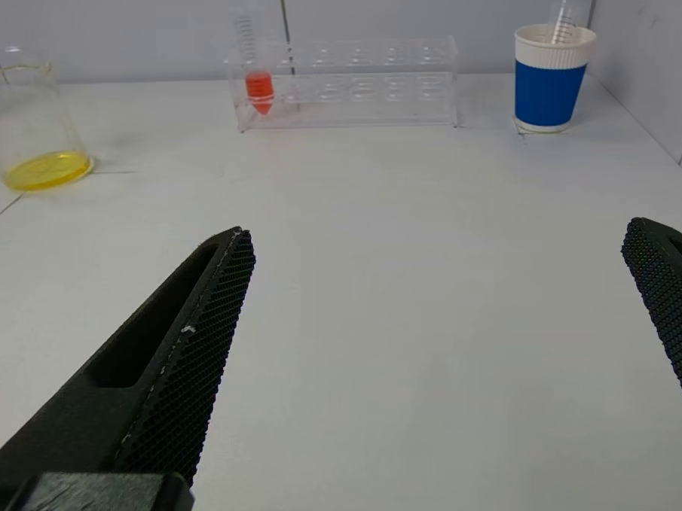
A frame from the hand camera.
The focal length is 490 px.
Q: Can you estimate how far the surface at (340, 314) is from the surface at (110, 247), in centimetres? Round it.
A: 20 cm
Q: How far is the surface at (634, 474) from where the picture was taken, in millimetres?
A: 205 mm
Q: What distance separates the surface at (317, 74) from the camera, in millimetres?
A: 657 mm
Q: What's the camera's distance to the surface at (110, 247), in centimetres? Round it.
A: 39 cm
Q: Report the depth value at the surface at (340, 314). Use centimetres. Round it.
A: 31 cm
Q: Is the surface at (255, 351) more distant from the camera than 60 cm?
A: No
